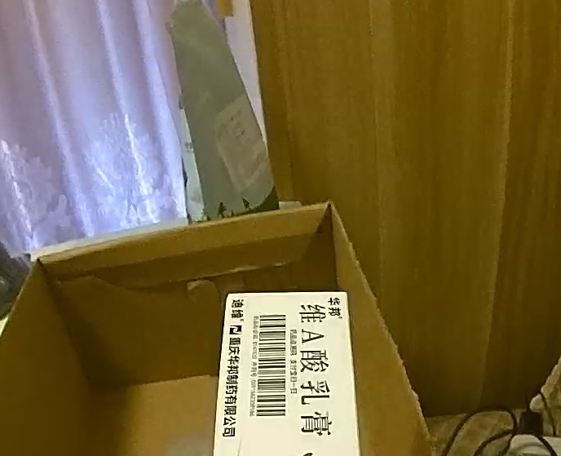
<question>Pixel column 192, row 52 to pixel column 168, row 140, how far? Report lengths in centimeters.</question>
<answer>109.2</answer>
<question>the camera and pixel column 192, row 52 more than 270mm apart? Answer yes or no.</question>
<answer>yes</answer>
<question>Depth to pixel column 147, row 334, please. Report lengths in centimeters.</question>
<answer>44.1</answer>
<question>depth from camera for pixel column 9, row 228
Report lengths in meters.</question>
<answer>1.585</answer>
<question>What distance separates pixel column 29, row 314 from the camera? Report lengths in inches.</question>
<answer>14.5</answer>
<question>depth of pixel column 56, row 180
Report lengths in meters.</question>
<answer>1.554</answer>
